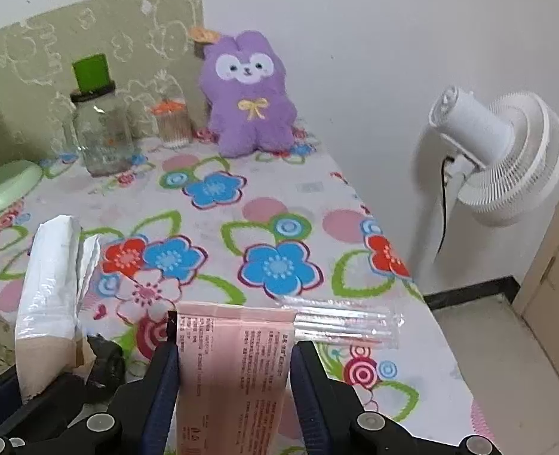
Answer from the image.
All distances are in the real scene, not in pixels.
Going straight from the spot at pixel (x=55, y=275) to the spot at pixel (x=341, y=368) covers two hundred sixteen millimetres.
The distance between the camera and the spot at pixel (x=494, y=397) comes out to nine hundred thirty-three millimetres.
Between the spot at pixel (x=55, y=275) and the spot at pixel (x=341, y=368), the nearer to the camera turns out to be the spot at pixel (x=55, y=275).
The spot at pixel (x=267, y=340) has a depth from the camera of one hundred seventeen millimetres.
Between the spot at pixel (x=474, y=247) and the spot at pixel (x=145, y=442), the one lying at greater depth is the spot at pixel (x=474, y=247).
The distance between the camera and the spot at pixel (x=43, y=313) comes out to one hundred twenty-one millimetres.
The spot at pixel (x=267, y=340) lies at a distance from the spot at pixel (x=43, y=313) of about eighty-nine millimetres.
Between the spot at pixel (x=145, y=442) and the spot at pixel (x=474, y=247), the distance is one thousand one hundred ninety-five millimetres.
